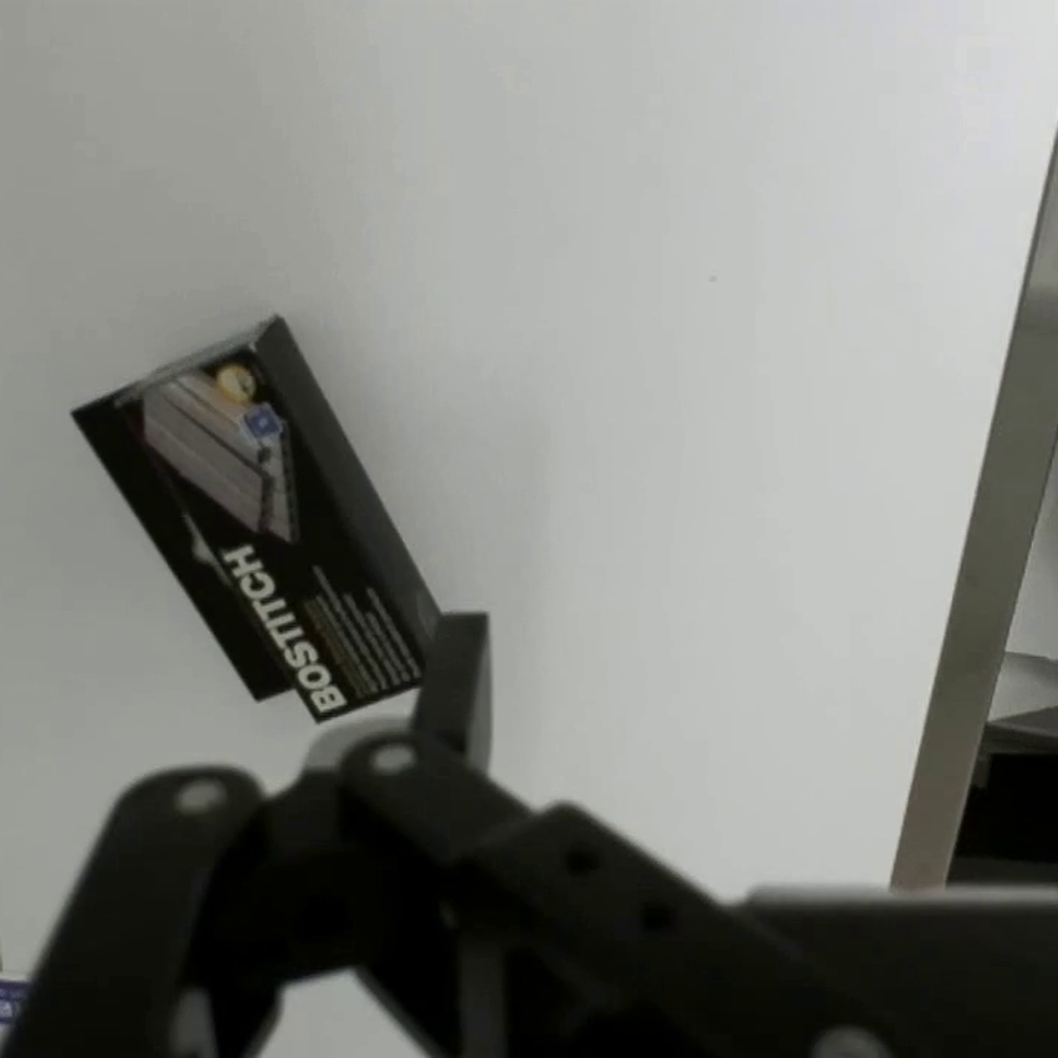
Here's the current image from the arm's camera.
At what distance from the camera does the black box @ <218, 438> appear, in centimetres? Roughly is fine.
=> 28 cm
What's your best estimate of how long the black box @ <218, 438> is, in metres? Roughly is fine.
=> 0.11 m
